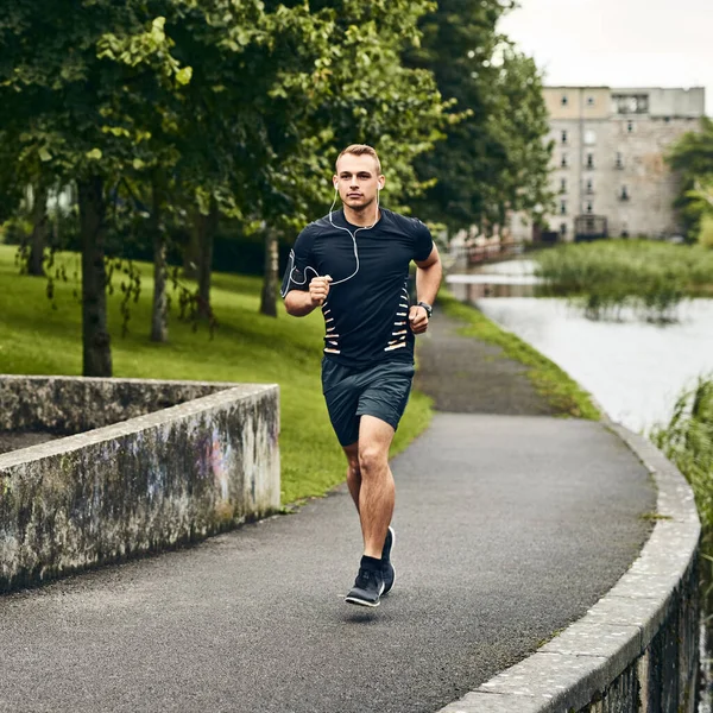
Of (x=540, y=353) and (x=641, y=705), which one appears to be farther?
(x=540, y=353)

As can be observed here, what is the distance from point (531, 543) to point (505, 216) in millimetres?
42241

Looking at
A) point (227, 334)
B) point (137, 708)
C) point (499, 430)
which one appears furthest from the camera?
point (227, 334)

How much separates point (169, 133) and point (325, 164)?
8.16 feet

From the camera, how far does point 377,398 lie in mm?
6207

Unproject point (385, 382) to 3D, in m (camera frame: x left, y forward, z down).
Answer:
(-0.12, 6.24, 0.11)

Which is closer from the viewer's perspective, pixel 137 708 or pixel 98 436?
pixel 137 708

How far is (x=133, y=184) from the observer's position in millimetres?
15930

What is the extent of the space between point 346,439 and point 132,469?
160cm

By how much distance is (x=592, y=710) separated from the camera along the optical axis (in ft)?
17.0

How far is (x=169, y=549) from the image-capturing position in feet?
26.0

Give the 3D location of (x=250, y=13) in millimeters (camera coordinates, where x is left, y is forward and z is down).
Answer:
(995, 13938, -3208)

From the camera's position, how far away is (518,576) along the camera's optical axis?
7.54 meters

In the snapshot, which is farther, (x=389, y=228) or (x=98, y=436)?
(x=98, y=436)

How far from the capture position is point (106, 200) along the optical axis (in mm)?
16266

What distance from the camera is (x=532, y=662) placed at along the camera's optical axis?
5.15 meters

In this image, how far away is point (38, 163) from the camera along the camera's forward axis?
1442 cm

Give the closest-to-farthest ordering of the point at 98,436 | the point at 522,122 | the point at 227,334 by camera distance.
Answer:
the point at 98,436
the point at 227,334
the point at 522,122

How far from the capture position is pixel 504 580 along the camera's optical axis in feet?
24.3

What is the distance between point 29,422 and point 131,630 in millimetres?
4438

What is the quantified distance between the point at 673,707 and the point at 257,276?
40169 mm

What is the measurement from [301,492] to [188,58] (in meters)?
5.07

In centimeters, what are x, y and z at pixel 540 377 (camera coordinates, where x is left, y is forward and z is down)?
(-303, 2455, 34)
